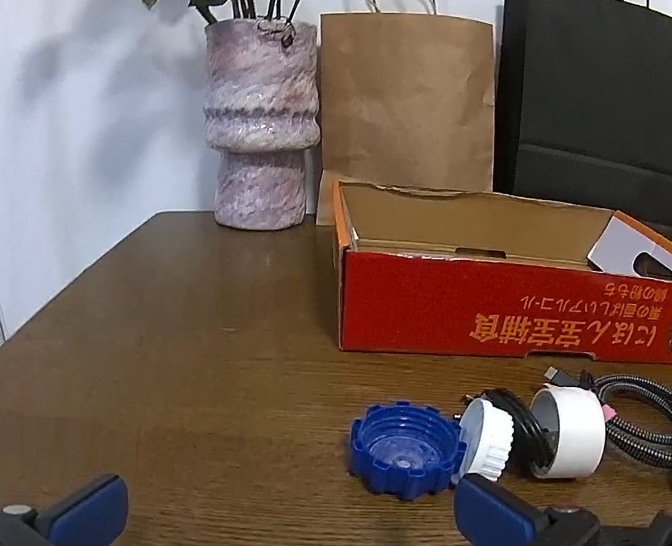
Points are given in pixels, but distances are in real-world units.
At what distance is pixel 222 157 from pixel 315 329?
0.991 feet

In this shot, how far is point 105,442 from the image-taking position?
24.0cm

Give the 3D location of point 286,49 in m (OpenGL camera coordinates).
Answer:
(-0.049, 0.243, -0.516)

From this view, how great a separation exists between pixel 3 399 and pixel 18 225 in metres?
0.575

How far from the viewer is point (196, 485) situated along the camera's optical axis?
0.713 feet

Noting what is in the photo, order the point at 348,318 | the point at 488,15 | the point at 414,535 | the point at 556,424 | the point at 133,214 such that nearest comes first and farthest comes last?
the point at 414,535 < the point at 556,424 < the point at 348,318 < the point at 488,15 < the point at 133,214

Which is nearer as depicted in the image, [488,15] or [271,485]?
[271,485]

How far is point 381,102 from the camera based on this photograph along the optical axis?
585mm

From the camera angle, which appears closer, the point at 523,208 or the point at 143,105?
the point at 523,208

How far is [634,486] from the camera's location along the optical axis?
225 millimetres

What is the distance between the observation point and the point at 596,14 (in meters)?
0.486

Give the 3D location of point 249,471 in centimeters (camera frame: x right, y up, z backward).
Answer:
(-4.1, -9.5, -23.0)

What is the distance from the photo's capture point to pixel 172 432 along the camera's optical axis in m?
0.252

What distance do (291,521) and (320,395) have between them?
0.098m

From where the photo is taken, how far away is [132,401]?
0.904 ft

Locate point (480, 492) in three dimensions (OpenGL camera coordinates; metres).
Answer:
(0.039, -0.055, -0.120)

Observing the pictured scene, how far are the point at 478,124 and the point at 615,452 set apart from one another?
43.0 cm

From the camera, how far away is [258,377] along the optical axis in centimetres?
30.8

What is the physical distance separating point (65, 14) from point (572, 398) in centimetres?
76.9

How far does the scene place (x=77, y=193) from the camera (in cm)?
70.4

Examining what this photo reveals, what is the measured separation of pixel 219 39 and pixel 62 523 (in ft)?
1.729

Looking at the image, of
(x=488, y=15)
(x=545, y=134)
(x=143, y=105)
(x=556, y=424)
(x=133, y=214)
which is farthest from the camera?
(x=133, y=214)
